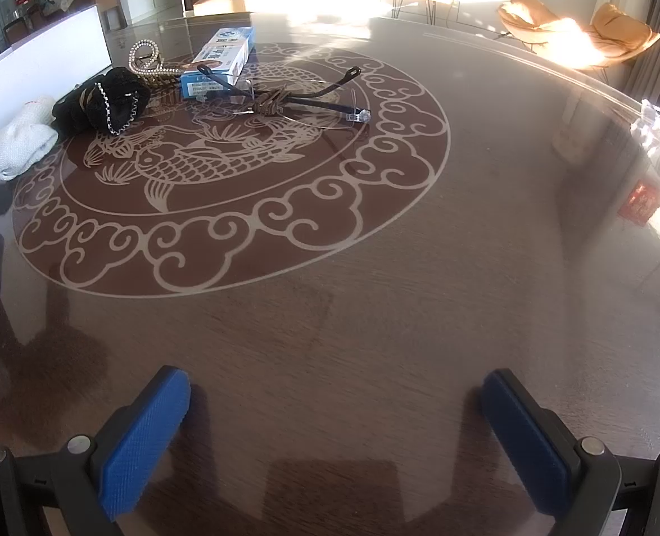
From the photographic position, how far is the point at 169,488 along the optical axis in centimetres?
8.9

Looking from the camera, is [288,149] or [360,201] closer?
[360,201]

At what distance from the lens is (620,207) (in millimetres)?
171

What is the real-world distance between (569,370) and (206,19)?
0.66m

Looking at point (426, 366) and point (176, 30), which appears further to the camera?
point (176, 30)

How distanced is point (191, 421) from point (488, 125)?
9.86 inches

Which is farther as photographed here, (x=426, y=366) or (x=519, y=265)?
(x=519, y=265)

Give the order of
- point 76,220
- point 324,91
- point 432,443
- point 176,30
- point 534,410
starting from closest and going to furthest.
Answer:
point 534,410 < point 432,443 < point 76,220 < point 324,91 < point 176,30

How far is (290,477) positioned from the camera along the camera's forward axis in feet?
0.31

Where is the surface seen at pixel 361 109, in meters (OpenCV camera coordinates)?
(0.021, -0.104, 0.210)

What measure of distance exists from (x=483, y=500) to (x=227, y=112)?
0.26 meters

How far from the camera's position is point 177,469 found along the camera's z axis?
93 millimetres

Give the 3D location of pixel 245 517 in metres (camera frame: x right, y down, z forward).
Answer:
(-0.026, 0.078, 0.085)

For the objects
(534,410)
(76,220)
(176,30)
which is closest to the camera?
(534,410)

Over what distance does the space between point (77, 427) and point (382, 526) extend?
116mm

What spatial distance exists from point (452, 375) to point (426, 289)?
37 millimetres

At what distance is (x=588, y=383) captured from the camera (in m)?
0.11

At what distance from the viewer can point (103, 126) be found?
0.686ft

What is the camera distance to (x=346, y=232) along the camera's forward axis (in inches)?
6.01

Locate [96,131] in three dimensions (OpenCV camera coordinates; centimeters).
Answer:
(-19.7, -11.5, 22.7)

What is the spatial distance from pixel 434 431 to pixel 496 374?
0.03m

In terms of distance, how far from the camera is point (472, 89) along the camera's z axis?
255mm

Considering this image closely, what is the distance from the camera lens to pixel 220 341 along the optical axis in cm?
12.2
